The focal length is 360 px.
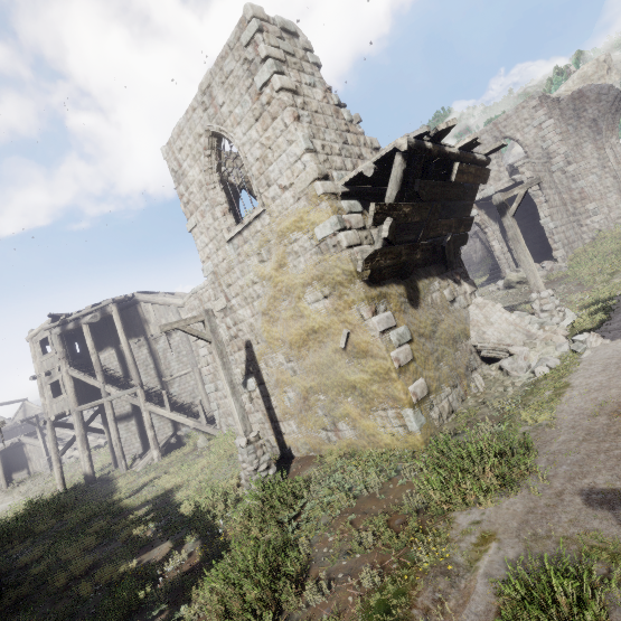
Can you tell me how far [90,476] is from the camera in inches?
835

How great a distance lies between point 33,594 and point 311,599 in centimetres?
920

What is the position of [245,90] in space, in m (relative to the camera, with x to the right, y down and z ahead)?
(-1.72, -5.84, 9.14)

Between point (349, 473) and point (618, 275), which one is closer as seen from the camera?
point (349, 473)

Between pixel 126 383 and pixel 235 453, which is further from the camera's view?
pixel 126 383

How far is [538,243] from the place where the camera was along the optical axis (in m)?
26.4

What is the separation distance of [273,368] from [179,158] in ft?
25.8

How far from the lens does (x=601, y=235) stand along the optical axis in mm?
23718

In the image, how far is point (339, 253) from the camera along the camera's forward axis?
825 cm

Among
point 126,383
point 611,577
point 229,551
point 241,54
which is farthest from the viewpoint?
point 126,383

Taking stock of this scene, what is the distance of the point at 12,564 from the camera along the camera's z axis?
1226cm

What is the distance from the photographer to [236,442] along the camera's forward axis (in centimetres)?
967

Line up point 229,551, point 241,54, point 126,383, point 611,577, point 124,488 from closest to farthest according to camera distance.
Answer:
1. point 611,577
2. point 229,551
3. point 241,54
4. point 124,488
5. point 126,383

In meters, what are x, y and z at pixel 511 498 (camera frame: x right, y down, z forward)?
(2.85, 2.66, 5.34)

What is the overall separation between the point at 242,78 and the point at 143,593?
1212 cm

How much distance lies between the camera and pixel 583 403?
6.93m

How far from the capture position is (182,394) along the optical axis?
74.2 feet

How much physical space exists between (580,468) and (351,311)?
473 centimetres

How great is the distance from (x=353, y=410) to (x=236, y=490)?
16.7 ft

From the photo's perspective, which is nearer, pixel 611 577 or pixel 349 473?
pixel 611 577

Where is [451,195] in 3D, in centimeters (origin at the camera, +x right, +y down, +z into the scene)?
(381, -315, 972)

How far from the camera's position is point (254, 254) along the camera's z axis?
10.3 m

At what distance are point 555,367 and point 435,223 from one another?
460 cm
